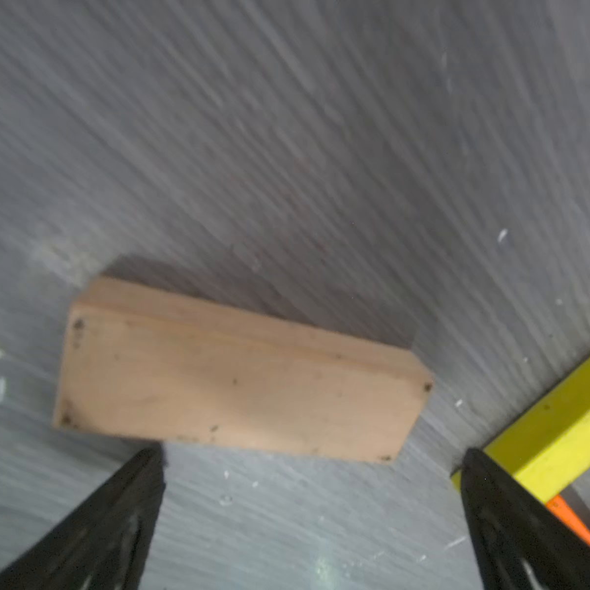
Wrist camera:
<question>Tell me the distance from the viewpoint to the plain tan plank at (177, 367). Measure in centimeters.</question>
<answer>7.3 cm</answer>
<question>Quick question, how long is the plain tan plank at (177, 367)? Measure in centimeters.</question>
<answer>8.7 cm</answer>
